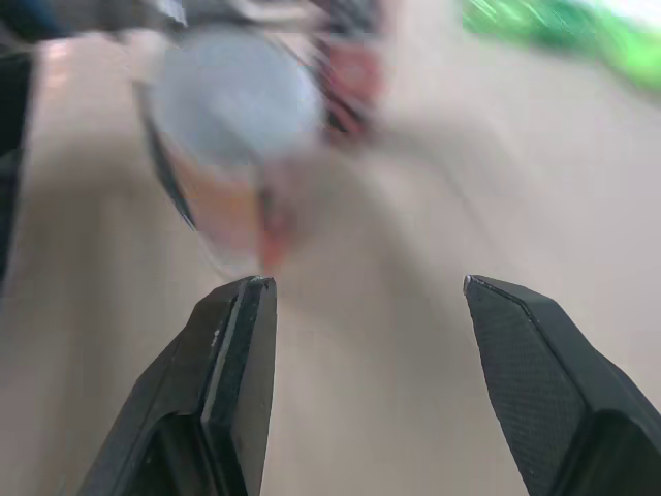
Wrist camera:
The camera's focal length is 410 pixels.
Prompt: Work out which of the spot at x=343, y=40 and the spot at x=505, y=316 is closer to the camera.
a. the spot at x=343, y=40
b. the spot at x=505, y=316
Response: b. the spot at x=505, y=316

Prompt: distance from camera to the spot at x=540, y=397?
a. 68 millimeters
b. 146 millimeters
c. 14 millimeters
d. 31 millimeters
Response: a. 68 millimeters

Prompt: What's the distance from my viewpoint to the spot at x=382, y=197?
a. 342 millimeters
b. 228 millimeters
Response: a. 342 millimeters

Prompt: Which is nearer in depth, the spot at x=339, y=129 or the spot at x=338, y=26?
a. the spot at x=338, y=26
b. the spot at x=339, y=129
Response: a. the spot at x=338, y=26

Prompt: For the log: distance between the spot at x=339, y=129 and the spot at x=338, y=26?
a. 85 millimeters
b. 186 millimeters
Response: a. 85 millimeters

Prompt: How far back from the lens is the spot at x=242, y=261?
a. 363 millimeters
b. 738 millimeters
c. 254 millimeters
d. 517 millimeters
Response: c. 254 millimeters

